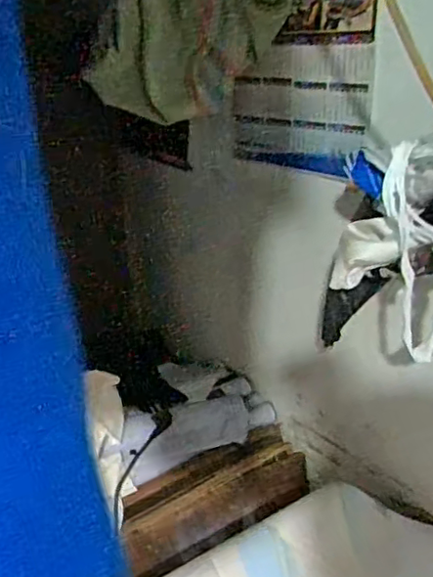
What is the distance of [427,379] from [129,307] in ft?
2.021

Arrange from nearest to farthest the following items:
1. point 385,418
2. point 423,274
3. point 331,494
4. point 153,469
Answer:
point 423,274, point 331,494, point 385,418, point 153,469

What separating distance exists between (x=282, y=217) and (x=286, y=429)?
1.502 ft

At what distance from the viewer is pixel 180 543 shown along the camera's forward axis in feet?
3.630

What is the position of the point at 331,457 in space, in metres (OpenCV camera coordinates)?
(0.236, 0.344, 1.248)

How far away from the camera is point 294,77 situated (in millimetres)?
1045

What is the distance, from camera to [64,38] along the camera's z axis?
107.5cm

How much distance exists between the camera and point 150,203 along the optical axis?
1.315 meters

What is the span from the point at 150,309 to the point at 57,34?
539 mm

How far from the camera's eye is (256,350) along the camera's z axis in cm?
130.4

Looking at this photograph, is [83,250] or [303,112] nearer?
[303,112]

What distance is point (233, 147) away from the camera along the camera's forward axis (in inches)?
46.73

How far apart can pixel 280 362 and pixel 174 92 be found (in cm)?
55.4

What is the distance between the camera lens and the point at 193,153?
1.244 metres

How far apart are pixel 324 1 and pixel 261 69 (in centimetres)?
16.0

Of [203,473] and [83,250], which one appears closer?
[203,473]

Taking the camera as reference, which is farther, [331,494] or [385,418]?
[385,418]

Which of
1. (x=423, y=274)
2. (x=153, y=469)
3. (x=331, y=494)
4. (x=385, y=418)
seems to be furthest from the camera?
(x=153, y=469)

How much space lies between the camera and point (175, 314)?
52.48 inches

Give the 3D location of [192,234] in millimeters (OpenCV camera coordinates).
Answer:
(-50, -111, 1307)

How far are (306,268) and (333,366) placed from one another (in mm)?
191

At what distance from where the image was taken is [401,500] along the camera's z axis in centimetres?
114.7

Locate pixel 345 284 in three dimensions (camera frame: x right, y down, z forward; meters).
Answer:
(0.172, -0.005, 0.833)
